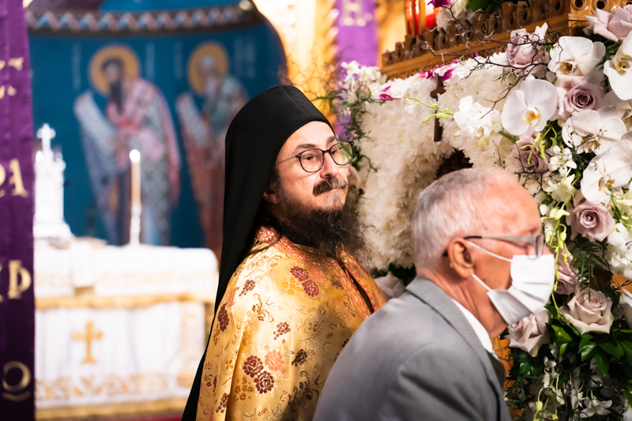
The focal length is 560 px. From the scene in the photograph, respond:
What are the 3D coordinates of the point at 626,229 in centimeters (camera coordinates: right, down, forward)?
(79, 5, 141)

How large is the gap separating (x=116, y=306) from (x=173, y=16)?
2919 mm

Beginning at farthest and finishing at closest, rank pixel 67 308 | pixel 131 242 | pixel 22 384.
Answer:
pixel 131 242, pixel 67 308, pixel 22 384

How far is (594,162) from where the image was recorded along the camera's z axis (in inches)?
55.6

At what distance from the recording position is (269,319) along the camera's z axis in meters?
1.67

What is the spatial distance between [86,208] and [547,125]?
4.86 metres

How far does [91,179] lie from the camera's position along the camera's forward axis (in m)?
5.46

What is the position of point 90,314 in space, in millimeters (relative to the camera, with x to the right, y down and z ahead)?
(-1704, 788, 4223)

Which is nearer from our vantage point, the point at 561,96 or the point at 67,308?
the point at 561,96

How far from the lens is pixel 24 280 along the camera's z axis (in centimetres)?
340

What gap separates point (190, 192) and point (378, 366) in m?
4.66

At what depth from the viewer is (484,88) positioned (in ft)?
5.64

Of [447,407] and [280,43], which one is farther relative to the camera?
[280,43]

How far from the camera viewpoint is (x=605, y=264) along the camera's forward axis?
4.80ft

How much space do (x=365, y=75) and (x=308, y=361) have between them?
138 centimetres

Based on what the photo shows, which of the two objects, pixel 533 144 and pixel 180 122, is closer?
pixel 533 144

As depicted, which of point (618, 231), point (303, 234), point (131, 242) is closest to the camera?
point (618, 231)

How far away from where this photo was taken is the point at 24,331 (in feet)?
11.1

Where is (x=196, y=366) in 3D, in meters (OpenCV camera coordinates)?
(-0.96, 1.26, 4.48)

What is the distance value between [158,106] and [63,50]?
1.01m

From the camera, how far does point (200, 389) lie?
1.81 m

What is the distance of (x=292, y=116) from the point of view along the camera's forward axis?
74.6 inches

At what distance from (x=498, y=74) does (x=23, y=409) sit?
3340mm
